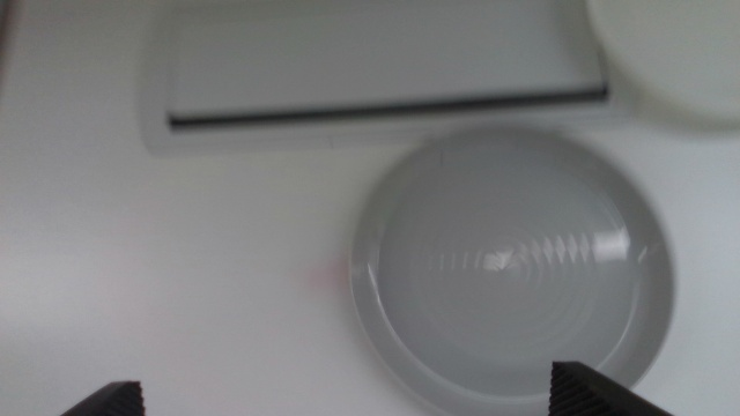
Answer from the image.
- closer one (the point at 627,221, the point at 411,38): The point at 627,221
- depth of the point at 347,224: 36.9 cm
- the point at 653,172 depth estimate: 35.6 cm
